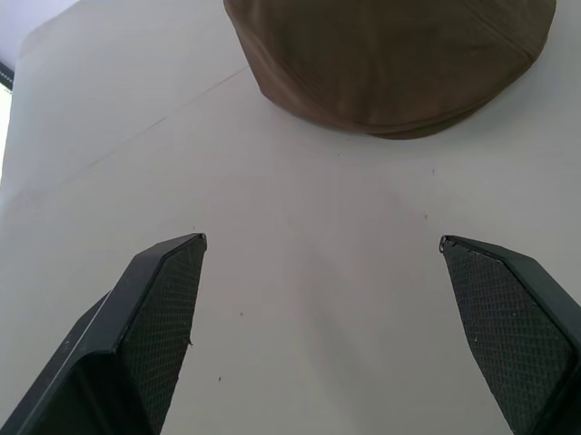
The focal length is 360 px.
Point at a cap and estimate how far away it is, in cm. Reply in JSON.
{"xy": [390, 54], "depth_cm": 21.2}
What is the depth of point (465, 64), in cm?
20.7
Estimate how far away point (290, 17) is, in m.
0.215
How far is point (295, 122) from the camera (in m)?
0.267
